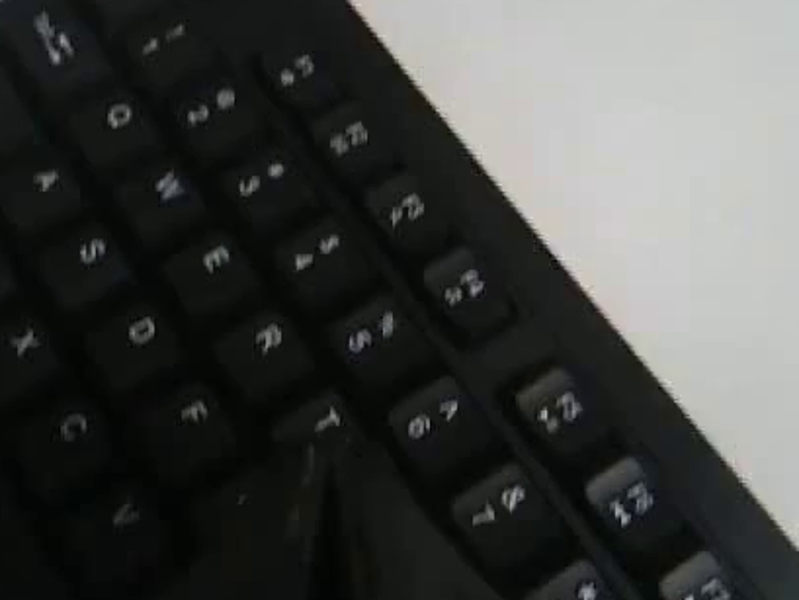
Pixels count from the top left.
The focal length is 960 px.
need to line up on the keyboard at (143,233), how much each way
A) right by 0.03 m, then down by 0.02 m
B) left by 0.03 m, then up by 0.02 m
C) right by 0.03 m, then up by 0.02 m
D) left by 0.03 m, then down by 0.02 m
B
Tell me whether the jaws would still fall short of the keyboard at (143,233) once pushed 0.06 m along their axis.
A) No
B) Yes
B
